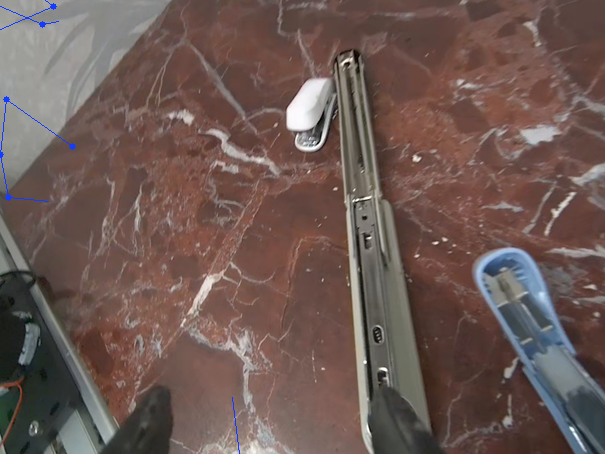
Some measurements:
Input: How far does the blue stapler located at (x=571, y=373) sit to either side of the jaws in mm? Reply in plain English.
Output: Maybe 149 millimeters right.
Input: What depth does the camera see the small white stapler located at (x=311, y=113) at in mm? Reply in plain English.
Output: 306 millimeters, roughly.
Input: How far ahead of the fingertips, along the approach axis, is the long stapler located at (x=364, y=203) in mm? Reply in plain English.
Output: It's 161 millimeters.
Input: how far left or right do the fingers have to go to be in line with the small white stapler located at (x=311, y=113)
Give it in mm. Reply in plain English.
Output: Best guess: 41 millimeters right.
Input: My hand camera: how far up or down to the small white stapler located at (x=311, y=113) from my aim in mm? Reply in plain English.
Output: Offset is 5 millimeters up.
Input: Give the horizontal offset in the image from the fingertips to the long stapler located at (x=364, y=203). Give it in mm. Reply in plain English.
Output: Something like 70 millimeters right.
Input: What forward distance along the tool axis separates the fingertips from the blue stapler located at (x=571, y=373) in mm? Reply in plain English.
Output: Close to 58 millimeters.
